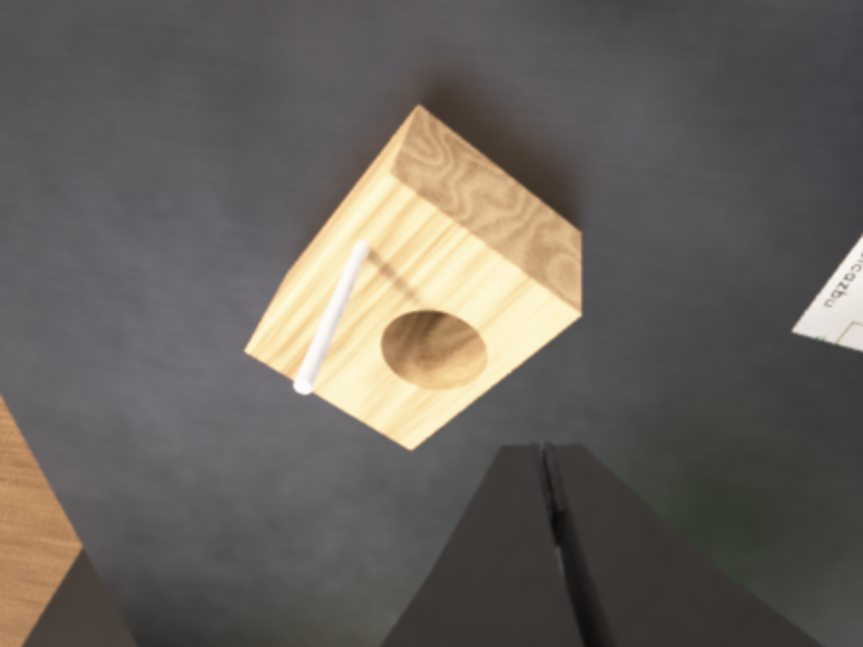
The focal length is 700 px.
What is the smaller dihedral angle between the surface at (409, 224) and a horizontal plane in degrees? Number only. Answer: 0
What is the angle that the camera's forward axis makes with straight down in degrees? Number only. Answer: 41
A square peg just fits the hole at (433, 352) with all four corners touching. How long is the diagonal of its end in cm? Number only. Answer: 4
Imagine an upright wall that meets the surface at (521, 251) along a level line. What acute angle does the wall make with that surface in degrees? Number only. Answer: 0
